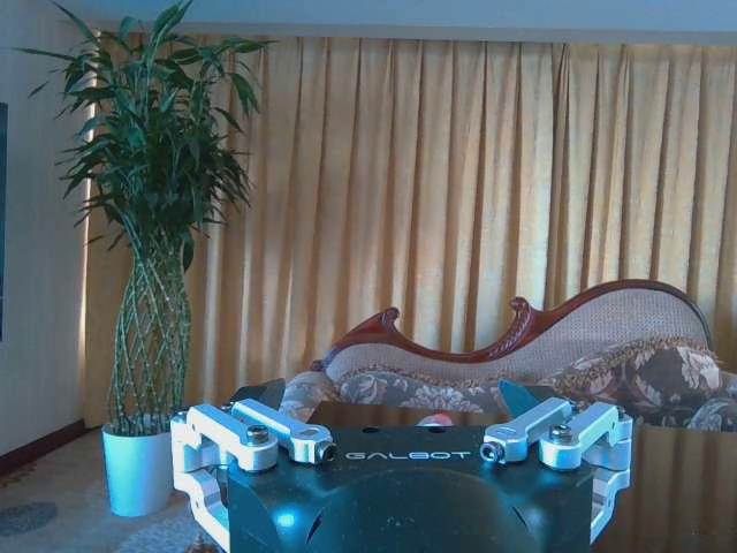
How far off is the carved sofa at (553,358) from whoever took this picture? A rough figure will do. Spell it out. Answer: One hundred ninety centimetres.
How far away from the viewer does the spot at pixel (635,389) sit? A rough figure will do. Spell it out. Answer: One hundred sixty-seven centimetres.
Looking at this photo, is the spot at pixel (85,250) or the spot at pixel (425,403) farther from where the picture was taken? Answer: The spot at pixel (85,250).
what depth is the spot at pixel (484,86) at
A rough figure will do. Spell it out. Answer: Two hundred fifty-one centimetres.
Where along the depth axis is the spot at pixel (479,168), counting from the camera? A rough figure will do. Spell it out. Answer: Two hundred fifty-two centimetres.
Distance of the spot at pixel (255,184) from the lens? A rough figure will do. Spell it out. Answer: Two hundred sixty-one centimetres.
